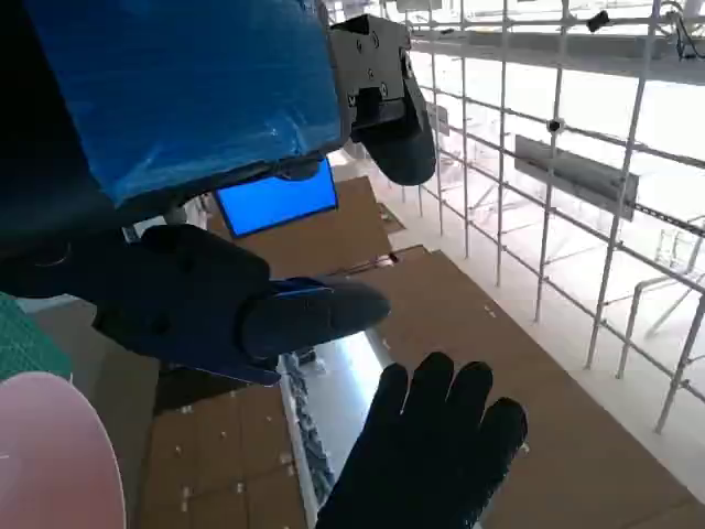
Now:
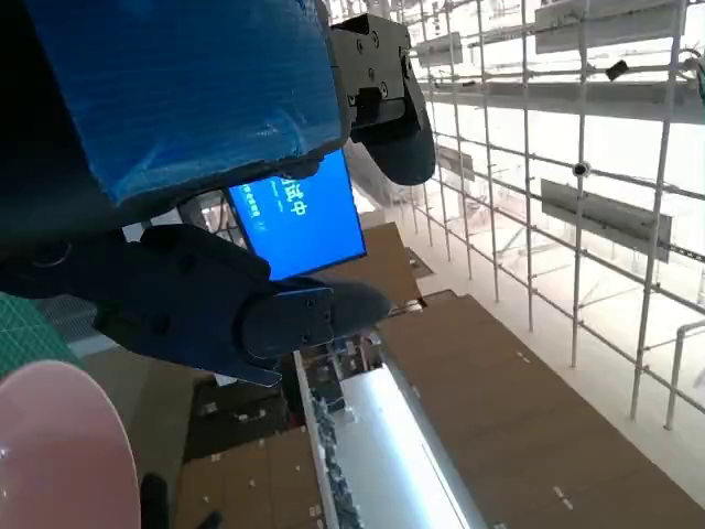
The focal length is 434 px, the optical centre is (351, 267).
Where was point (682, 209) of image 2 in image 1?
[650, 169]
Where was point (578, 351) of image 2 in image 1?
[542, 306]
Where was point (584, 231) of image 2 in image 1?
[555, 189]
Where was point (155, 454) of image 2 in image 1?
[125, 407]
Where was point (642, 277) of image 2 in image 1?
[607, 235]
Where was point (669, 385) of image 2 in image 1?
[623, 337]
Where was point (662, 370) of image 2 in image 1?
[618, 324]
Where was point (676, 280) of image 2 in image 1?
[638, 238]
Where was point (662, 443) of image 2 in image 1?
[614, 391]
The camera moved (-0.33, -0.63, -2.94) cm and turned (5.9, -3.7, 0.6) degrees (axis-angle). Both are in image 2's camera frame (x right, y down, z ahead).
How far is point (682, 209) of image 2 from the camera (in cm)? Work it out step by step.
In image 1: (650, 169)
Lens distortion: small
Corrected for the turn = (650, 169) rotated by (-5.9, 3.7, -0.6) degrees = (686, 208)
Disparity in x = 686 − 682 = 4 px, too small to triangulate
Depth by eye ≈ 265.8 cm
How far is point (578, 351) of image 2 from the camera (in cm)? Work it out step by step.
In image 1: (542, 306)
Lens distortion: small
Corrected for the turn = (542, 306) rotated by (-5.9, 3.7, -0.6) degrees = (580, 351)
Disparity in x = 580 − 578 = 2 px, too small to triangulate
Depth by eye ≈ 348.8 cm
